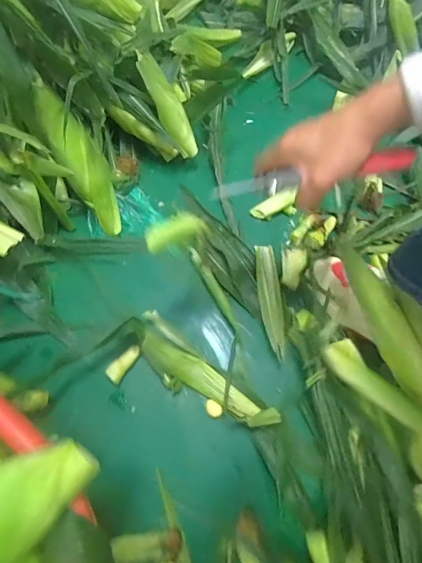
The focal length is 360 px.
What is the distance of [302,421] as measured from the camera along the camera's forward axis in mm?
482

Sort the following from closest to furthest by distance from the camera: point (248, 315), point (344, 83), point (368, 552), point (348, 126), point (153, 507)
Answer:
point (348, 126) → point (368, 552) → point (153, 507) → point (248, 315) → point (344, 83)

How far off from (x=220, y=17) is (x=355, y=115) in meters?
0.675

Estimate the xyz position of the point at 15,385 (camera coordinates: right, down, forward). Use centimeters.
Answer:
(-24.3, 12.9, 45.0)

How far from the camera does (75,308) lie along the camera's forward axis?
0.541m

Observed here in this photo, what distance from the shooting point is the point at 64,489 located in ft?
0.841

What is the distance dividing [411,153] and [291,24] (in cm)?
61.3

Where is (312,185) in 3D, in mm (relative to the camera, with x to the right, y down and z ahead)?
(89, -85, 319)

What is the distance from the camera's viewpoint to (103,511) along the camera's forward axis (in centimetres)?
43.0

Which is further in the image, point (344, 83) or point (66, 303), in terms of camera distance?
point (344, 83)

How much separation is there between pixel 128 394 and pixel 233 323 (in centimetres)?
17.7

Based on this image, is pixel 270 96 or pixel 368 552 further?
pixel 270 96

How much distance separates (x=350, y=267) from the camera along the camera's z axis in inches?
17.10

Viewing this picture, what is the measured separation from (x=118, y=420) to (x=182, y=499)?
127 millimetres

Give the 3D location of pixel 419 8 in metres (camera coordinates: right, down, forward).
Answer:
(0.405, -0.530, 0.705)

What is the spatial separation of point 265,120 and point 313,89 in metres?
0.121

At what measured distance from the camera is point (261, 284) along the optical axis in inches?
21.53

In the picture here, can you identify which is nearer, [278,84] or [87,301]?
[87,301]

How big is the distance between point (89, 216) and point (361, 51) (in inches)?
25.30

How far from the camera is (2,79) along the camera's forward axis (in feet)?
1.502

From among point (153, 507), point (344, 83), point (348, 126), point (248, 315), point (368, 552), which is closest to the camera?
point (348, 126)

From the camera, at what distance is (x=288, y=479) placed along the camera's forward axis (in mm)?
450

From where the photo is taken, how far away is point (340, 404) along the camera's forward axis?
0.448 metres
